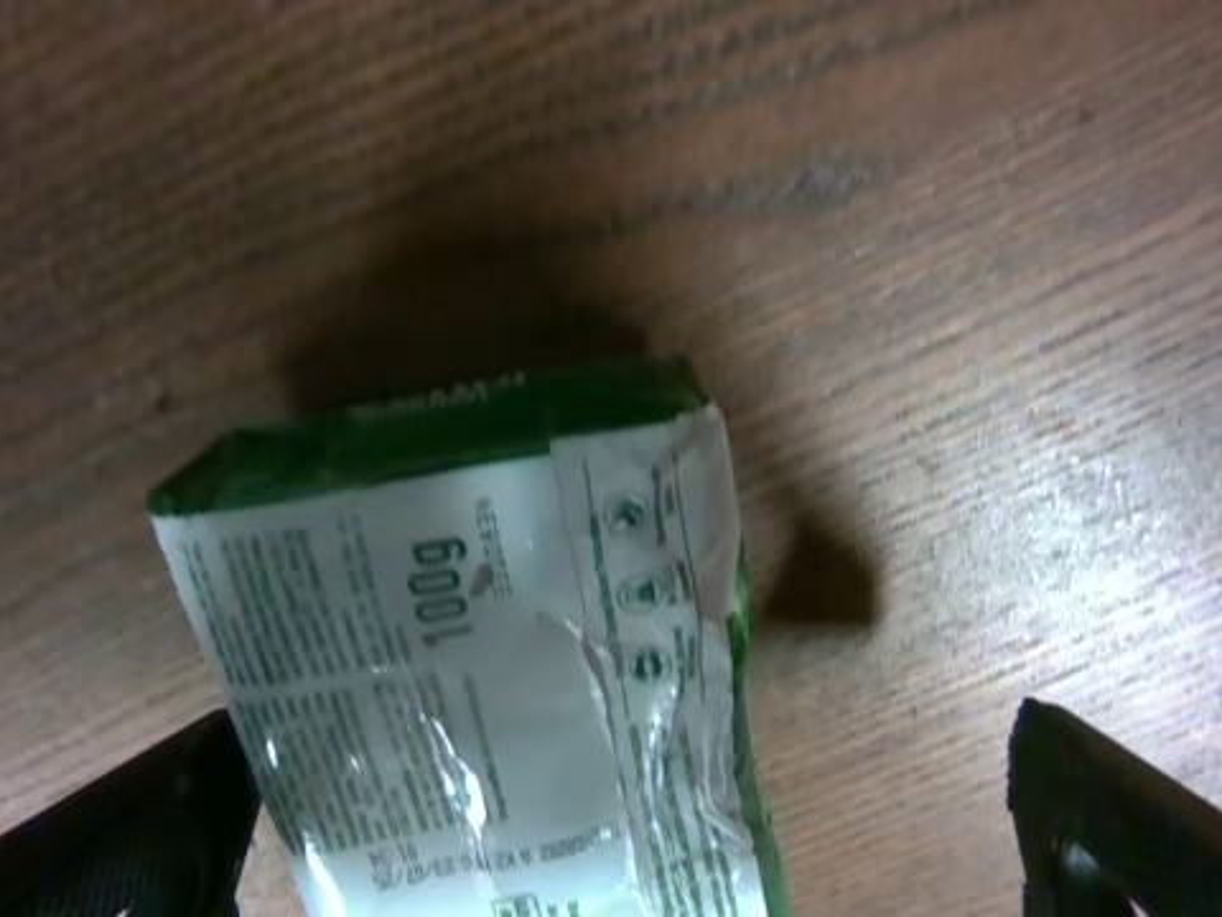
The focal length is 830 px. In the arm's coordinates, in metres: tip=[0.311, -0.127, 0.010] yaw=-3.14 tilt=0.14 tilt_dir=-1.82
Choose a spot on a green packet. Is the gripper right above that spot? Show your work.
Green packet: pixel (454, 548)
Where the gripper would land: (601, 760)
Offset right in the picture ≈ -0.014 m
Offset up in the picture ≈ 0.032 m
Picture right, in the arm's axes = (cos(yaw), sin(yaw)) = (cos(-3.14), sin(-3.14)) = (-1.000, -0.002)
Picture up, in the arm's axes = (-sin(yaw), cos(yaw)) = (0.002, -1.000)
Move = offset right × picture right + offset up × picture up = -0.014 × (-1.000, -0.002) + 0.032 × (0.002, -1.000) = (0.014, -0.032) m
Target = tip + move = (0.311, -0.127) + (0.014, -0.032) = (0.325, -0.159) m
Length of the move = √(0.014² + (-0.032)²) = 0.035 m
Lined up (within 0.02 m)? 0.035 ≥ 0.02, so no
